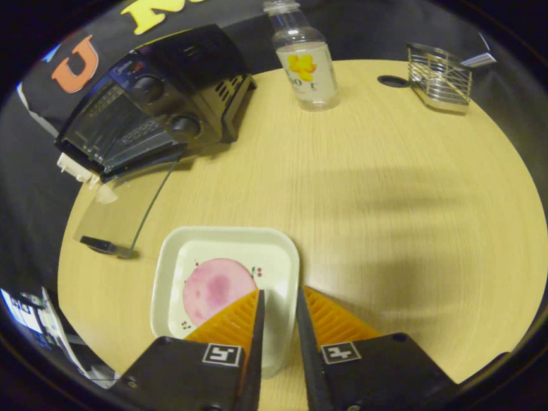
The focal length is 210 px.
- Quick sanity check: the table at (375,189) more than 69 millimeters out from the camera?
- Yes
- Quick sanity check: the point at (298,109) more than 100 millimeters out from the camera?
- Yes
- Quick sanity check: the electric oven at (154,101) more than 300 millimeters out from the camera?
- No
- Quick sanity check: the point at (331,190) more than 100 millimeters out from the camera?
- Yes
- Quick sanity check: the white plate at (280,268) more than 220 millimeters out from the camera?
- No
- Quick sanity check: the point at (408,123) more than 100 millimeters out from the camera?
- Yes
